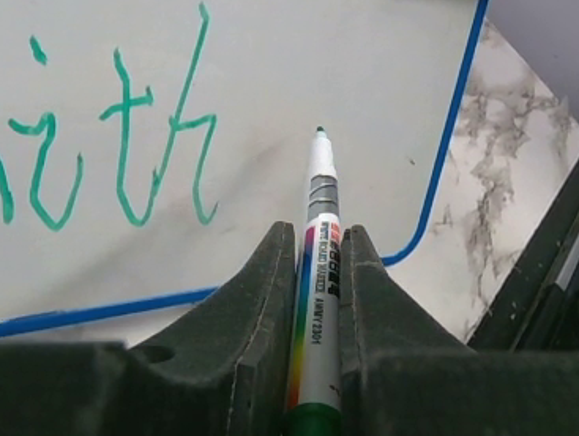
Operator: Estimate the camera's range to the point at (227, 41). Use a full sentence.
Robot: The point at (227, 41) lies at roughly 0.226 m from the camera.
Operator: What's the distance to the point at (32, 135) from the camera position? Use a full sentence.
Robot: Seen from the camera, the point at (32, 135) lies at a depth of 0.212 m.
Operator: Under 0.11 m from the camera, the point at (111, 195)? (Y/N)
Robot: N.
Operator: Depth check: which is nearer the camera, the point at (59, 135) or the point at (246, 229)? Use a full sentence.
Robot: Of the point at (59, 135) and the point at (246, 229), the shallower in depth is the point at (59, 135).
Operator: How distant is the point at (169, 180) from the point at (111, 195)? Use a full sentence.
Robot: The distance separating the point at (111, 195) and the point at (169, 180) is roughly 0.023 m.
